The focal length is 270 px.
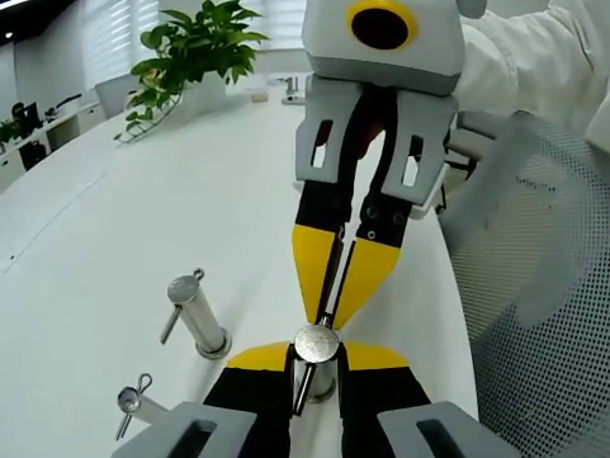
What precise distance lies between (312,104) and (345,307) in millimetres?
103

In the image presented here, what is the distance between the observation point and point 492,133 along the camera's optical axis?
58.91 inches

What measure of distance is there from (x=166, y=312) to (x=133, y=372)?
0.195 ft

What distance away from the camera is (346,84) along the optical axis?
0.409ft

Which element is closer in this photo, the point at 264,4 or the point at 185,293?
the point at 185,293

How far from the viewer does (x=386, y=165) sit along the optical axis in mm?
121

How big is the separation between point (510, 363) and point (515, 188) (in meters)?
0.161

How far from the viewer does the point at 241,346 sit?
173mm

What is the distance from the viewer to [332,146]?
0.127m

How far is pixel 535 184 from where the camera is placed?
6.91 inches

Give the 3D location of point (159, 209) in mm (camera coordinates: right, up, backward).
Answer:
(-187, 24, -308)

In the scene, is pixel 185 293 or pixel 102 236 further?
pixel 102 236

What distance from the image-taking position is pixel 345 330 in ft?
0.603

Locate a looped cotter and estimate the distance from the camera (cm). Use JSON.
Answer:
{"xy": [140, 387], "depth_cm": 9.0}

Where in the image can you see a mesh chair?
(573, 298)

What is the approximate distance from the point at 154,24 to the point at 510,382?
3401mm

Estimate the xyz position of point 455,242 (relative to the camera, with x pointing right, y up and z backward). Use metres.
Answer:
(0.164, -0.016, -0.260)

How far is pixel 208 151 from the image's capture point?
0.458 m

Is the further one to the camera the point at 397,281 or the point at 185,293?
the point at 397,281
